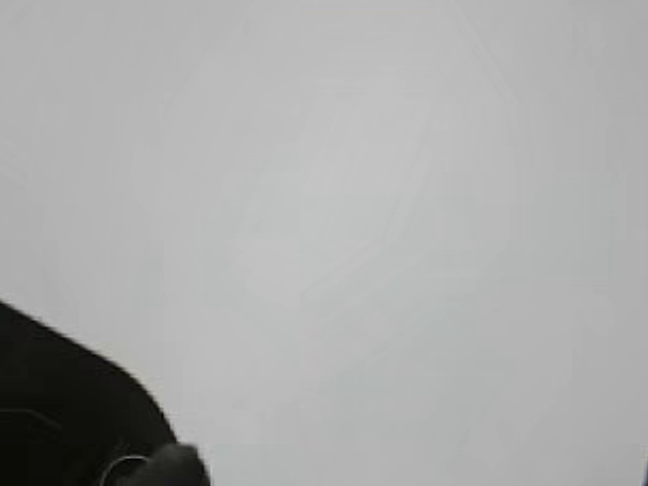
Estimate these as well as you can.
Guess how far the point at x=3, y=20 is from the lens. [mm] 348 millimeters.
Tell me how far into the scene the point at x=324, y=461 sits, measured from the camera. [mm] About 294 millimeters from the camera.
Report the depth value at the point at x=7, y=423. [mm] Maybe 941 millimeters.
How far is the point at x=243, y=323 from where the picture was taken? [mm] 309 millimeters.
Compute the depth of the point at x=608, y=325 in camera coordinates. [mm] The depth is 294 millimeters.
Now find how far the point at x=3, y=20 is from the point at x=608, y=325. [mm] approx 211 millimeters
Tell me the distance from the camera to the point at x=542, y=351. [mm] It's roughly 295 millimeters from the lens.
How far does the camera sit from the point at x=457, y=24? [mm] The camera is 328 millimeters from the point at x=457, y=24.
